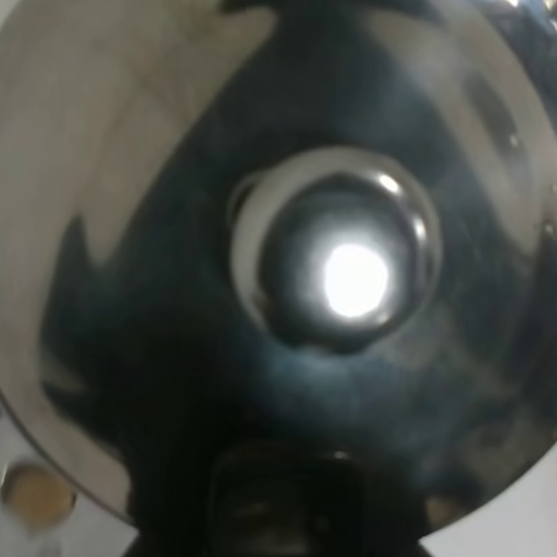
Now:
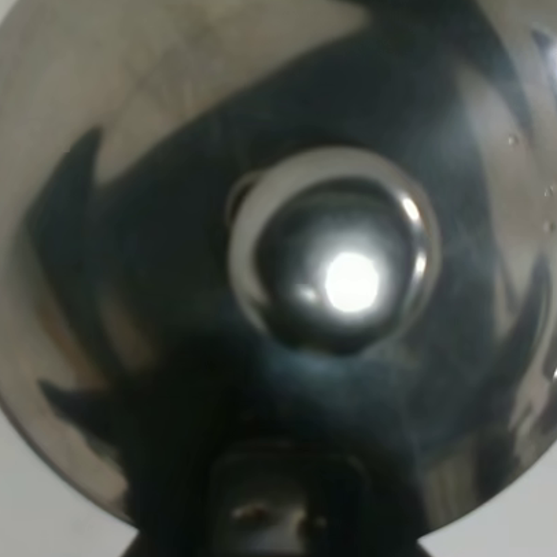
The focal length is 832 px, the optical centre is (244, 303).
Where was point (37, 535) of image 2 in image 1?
out of view
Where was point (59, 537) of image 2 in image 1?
out of view
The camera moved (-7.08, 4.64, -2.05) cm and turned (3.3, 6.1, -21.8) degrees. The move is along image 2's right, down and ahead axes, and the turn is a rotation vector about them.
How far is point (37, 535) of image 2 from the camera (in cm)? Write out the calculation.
Same point in image 1: out of view, so can't triangulate
Depth ≈ 25.3 cm
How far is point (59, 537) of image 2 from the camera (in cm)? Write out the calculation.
Same point in image 1: out of view, so can't triangulate
Depth ≈ 25.4 cm
